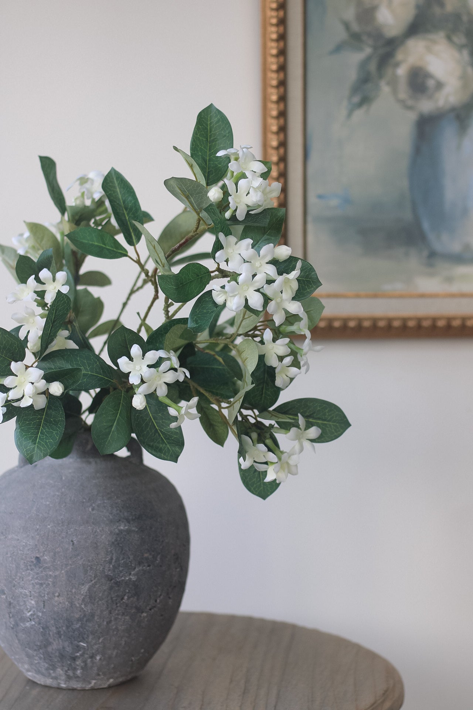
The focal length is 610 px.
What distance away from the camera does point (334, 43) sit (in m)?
1.14

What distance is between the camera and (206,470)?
46.5 inches

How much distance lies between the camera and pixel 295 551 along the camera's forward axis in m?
1.19

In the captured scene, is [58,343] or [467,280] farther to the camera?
[467,280]

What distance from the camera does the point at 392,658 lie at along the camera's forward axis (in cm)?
117

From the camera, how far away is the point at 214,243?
59cm

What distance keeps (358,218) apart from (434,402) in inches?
14.9

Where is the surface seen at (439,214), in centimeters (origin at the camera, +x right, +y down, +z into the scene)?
(38, -26, 116)

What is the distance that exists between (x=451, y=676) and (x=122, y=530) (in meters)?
0.84

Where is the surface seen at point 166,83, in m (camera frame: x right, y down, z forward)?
(-0.13, -0.52, 1.17)

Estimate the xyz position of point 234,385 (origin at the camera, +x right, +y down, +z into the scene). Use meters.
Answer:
(0.00, 0.04, 0.72)

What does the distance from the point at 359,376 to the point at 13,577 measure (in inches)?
28.5

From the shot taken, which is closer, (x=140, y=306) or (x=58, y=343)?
(x=58, y=343)

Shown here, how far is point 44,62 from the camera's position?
3.84ft

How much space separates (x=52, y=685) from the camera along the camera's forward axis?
713 millimetres

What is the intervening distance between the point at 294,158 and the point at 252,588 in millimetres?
824

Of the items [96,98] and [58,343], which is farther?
[96,98]

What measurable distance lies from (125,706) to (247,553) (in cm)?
52

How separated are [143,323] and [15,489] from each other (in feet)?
0.79

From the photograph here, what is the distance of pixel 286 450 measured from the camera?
117 centimetres

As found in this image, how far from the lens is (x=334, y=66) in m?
1.15
